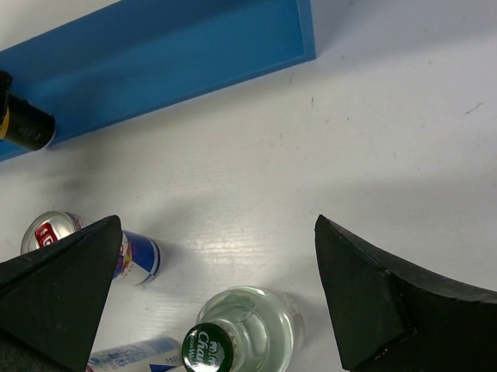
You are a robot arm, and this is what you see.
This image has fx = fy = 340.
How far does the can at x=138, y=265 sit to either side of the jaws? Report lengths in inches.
Left: 3.2 in.

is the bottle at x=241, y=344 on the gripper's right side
Yes.

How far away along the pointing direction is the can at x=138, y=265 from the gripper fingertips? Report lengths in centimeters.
Approx. 6.6 cm.

